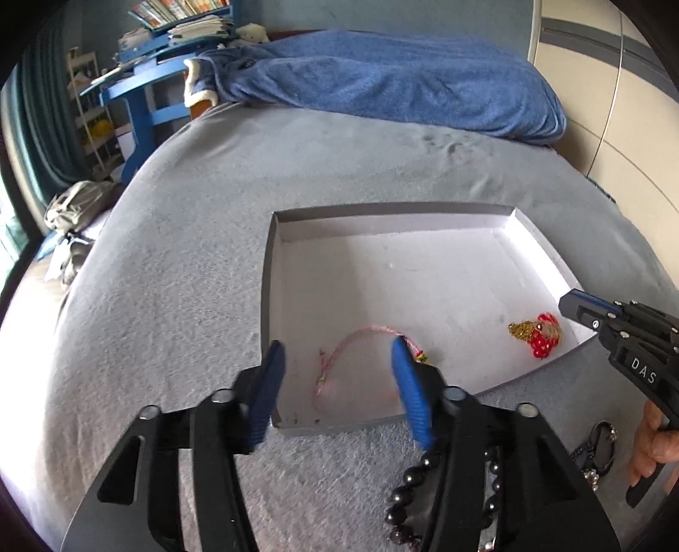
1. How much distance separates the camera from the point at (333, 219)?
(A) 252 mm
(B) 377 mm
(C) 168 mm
(A) 252 mm
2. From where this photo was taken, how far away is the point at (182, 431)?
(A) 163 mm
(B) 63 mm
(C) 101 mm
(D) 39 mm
(B) 63 mm
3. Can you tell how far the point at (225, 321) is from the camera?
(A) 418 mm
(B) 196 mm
(B) 196 mm
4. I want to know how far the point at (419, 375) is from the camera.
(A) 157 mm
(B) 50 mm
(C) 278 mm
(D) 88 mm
(D) 88 mm
